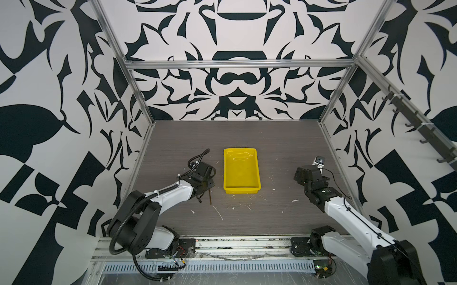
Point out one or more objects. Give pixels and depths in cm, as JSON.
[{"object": "yellow plastic bin", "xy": [241, 174], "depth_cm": 97.1}, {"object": "white slotted cable duct", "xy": [267, 265], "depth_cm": 71.7}]
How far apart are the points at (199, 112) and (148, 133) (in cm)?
38.0
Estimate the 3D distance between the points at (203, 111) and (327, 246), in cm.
97.0
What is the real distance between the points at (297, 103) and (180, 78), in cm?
74.9
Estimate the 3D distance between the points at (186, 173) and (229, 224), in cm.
32.2
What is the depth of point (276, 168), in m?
1.012
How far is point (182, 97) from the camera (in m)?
1.145
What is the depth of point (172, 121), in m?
1.270
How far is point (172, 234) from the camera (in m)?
0.642
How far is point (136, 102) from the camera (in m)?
1.114
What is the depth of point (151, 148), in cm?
113.2
